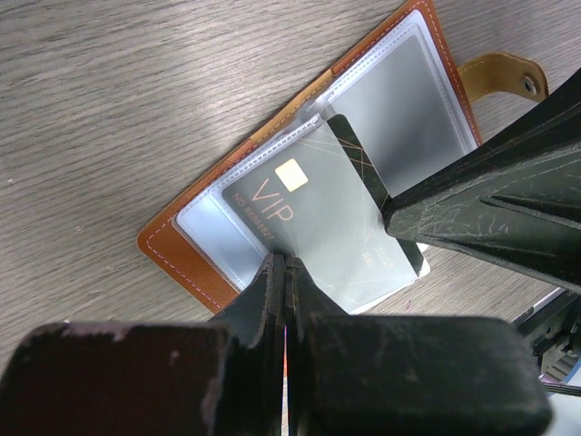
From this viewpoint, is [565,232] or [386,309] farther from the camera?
[386,309]

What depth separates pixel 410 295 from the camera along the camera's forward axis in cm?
21.4

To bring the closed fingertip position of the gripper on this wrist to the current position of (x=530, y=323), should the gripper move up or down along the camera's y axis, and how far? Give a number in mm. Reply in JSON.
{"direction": "down", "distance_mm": 69}

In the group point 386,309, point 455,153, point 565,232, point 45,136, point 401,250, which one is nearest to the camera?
point 45,136

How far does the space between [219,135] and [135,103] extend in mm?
30

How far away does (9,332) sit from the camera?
120mm

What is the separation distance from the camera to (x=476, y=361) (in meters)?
0.03

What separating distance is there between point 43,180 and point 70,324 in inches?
3.88

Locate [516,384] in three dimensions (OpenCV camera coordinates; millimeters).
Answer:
(19, 14, 30)

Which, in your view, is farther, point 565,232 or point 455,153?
point 455,153

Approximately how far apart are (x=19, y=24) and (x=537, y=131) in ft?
0.52

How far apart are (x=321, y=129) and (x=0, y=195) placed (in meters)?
0.11

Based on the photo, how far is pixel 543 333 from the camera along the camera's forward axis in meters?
0.30

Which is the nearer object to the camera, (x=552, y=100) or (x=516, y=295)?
(x=552, y=100)

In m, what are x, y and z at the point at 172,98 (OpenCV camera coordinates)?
(-0.040, -0.041, 0.120)

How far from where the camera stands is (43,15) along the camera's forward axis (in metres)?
0.10

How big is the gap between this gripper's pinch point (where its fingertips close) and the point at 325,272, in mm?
19

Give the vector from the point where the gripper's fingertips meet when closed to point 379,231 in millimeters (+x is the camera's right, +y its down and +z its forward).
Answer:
(41, -13, 1)

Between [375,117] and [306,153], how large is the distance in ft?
0.14

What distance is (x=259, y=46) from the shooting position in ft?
0.42

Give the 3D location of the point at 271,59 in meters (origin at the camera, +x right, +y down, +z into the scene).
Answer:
(-0.007, -0.059, 0.132)

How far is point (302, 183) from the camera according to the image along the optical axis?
137 millimetres

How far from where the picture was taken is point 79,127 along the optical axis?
0.11m

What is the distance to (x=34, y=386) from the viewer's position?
0.097 feet

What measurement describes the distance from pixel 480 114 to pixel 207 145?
0.492 feet

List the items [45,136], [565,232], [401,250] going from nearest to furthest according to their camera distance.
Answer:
[45,136] < [565,232] < [401,250]

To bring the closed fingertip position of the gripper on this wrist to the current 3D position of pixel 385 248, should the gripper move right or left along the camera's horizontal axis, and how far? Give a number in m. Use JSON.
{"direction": "right", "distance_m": 0.044}
